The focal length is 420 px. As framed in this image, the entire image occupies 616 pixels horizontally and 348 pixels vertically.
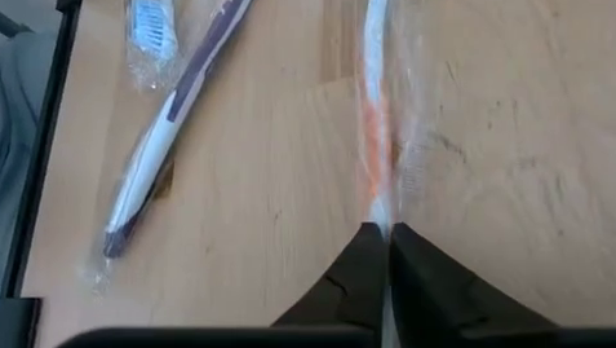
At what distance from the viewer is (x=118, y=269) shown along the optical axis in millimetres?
144

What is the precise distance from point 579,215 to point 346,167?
0.06 meters

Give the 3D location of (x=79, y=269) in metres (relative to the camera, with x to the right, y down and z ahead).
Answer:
(-0.080, 0.033, 0.152)

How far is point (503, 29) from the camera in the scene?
10.2 centimetres

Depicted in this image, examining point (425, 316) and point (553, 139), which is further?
point (553, 139)

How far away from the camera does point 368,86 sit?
0.375ft

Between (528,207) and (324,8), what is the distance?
3.26 inches

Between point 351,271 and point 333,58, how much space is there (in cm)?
7.0

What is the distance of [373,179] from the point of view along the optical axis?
0.356ft

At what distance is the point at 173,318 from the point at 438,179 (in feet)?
0.29

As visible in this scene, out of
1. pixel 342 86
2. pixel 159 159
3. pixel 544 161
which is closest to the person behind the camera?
pixel 544 161

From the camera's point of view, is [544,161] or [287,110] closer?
[544,161]

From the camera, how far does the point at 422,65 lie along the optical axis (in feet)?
0.36

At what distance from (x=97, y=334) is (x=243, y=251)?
0.287ft

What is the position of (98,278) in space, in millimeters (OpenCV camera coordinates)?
(-71, 35, 147)

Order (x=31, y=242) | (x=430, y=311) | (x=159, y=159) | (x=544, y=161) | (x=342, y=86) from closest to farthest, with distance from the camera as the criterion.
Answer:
(x=430, y=311) < (x=544, y=161) < (x=342, y=86) < (x=159, y=159) < (x=31, y=242)

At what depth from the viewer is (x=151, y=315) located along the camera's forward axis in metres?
0.13

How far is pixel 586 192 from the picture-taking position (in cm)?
8.6

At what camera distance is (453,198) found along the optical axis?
0.10 metres

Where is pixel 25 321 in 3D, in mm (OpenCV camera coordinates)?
(-100, 52, 157)

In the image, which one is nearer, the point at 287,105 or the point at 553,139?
the point at 553,139

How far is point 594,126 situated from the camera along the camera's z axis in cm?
8.8

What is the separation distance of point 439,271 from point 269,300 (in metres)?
0.06
